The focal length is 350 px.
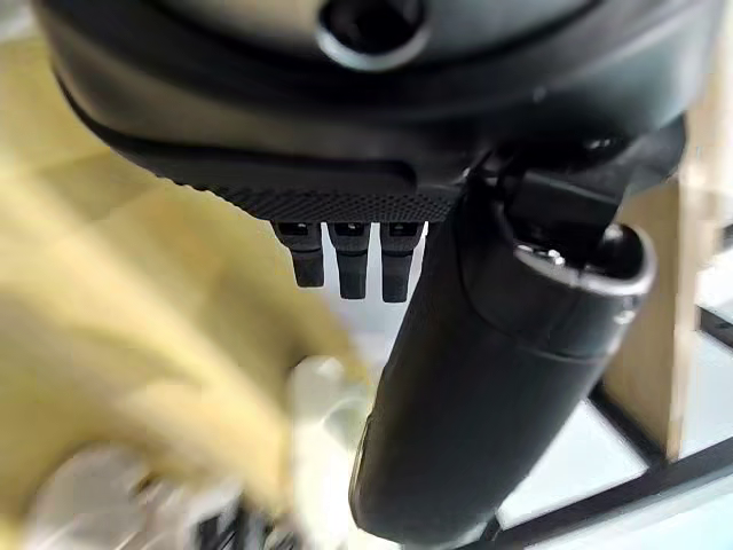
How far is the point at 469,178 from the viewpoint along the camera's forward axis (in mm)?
61

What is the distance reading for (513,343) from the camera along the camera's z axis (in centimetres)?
6.4

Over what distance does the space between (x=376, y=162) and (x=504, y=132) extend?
2.2 cm

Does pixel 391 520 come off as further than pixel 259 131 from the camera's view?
Yes

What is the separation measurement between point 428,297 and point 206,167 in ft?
0.159

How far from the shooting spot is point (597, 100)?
4.9 centimetres

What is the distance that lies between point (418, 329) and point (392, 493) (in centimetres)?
4.8

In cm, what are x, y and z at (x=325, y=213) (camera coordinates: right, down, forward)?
(-1.5, -2.0, 8.9)

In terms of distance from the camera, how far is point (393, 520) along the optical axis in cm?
9.6

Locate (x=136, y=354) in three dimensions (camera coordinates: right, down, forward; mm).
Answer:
(-163, 43, 230)

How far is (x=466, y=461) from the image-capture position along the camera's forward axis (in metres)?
0.080

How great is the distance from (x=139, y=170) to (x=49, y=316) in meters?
0.157

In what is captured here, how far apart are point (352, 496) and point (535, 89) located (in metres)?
0.117

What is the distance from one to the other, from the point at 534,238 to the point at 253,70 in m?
0.051

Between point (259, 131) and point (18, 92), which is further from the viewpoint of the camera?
point (18, 92)

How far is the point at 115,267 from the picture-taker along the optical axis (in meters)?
0.225

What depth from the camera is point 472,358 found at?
68 millimetres

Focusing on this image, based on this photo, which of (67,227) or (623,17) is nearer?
(623,17)

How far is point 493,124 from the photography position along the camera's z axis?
0.053 metres

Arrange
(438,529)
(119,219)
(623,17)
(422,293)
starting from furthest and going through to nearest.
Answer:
(119,219) > (438,529) > (422,293) > (623,17)

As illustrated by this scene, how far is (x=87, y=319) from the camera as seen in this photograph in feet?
0.683

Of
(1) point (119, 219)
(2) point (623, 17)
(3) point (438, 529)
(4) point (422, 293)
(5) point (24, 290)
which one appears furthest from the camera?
(1) point (119, 219)

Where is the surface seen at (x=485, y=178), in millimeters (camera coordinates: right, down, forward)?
(18, -20, 60)
